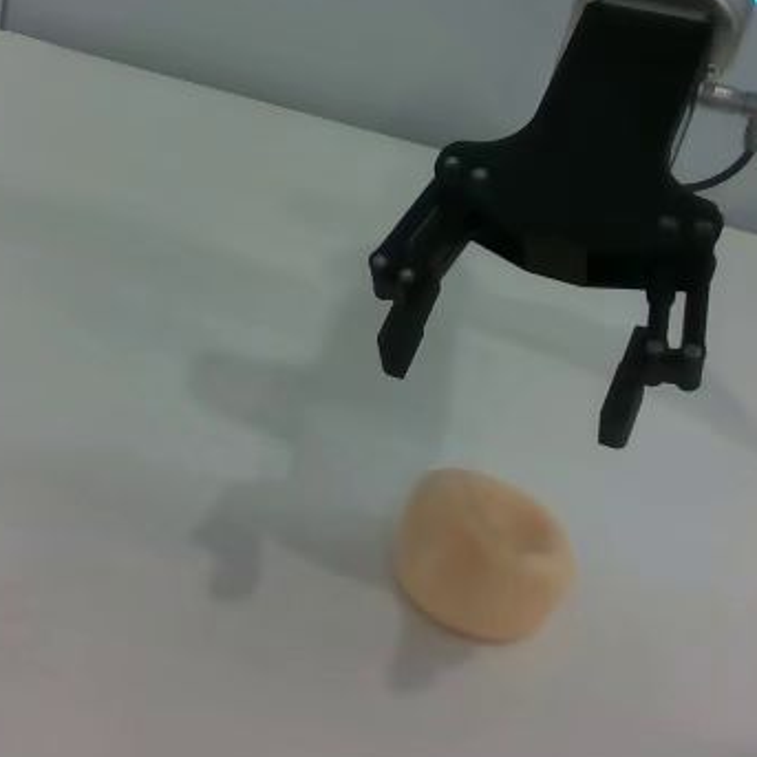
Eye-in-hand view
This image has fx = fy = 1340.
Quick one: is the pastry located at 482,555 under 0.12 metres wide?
yes
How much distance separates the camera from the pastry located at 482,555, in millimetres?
About 452 millimetres.
